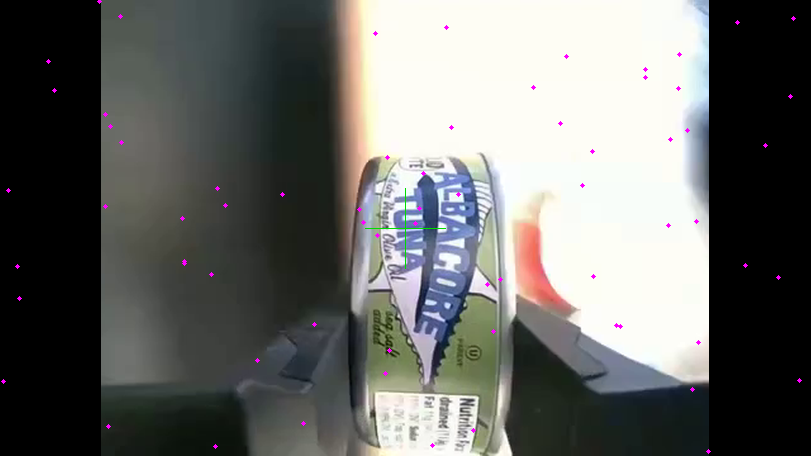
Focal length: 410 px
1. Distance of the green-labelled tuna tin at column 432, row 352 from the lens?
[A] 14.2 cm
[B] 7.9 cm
B
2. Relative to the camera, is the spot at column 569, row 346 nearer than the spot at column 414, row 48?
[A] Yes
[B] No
A
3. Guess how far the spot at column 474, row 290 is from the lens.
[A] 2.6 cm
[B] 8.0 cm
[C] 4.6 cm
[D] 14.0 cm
B
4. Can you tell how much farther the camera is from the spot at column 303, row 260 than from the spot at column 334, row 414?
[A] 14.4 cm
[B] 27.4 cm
B
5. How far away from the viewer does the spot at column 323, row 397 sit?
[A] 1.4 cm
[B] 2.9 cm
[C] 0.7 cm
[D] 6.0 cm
D
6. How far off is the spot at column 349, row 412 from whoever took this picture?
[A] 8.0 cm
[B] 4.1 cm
A
